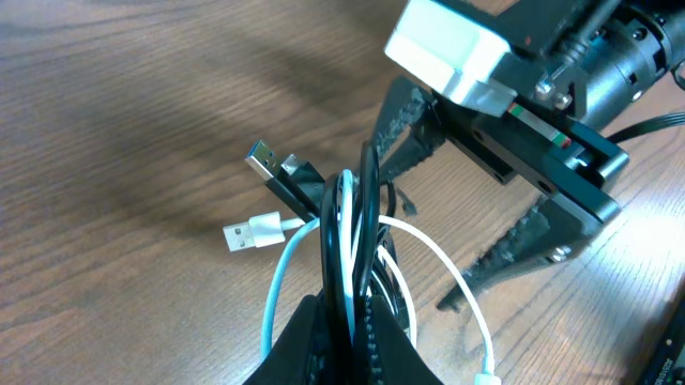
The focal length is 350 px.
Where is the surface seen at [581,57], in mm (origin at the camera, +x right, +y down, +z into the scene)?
(105, -60, 152)

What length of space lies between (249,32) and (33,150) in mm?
216

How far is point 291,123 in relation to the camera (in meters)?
0.341

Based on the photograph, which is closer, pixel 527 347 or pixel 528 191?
pixel 527 347

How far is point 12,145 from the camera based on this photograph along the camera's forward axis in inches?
10.41

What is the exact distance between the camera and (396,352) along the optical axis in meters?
0.064

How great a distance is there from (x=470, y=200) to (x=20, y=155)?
0.404 meters

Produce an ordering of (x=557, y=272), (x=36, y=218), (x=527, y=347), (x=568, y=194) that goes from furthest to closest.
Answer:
(x=557, y=272) > (x=527, y=347) > (x=36, y=218) > (x=568, y=194)

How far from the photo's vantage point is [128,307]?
0.256m

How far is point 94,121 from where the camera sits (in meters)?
0.287

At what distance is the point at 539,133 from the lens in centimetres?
15.5

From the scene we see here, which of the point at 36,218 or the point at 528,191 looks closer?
the point at 36,218

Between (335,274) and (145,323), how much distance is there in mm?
237

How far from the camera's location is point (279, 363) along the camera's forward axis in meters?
0.060

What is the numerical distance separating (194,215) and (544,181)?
0.254 metres

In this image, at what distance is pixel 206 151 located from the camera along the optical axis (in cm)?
30.8

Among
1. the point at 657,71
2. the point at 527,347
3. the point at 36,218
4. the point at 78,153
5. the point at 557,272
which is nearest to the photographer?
the point at 657,71

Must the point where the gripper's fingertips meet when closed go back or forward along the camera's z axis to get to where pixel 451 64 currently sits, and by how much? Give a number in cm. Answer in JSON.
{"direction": "forward", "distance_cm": 2.0}

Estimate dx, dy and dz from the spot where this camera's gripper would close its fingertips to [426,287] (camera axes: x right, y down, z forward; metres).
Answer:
(0.079, 0.057, 0.237)

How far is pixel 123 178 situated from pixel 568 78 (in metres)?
0.310

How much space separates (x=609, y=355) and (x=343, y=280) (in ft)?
1.430

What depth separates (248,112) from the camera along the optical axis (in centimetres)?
33.1

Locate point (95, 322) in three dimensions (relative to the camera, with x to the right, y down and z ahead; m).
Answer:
(-0.179, 0.093, 0.247)

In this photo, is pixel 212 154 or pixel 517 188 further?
pixel 517 188

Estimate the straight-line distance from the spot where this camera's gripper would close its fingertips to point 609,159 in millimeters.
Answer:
131

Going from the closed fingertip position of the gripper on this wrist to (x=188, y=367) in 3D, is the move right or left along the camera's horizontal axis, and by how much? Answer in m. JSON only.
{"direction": "left", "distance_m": 0.115}

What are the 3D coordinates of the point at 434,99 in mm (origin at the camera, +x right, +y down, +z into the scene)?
(53, -56, 208)
